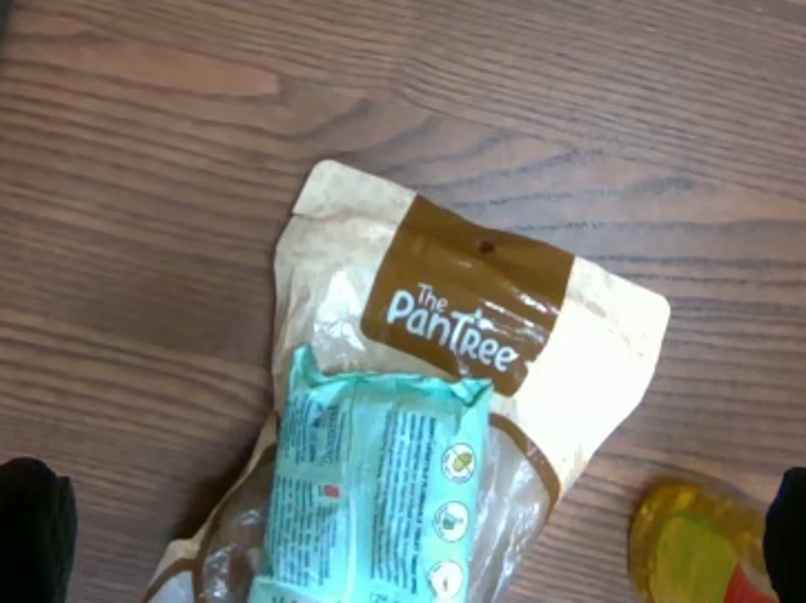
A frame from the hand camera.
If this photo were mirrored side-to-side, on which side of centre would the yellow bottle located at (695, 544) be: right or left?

left

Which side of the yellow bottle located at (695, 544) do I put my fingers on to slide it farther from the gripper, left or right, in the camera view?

left

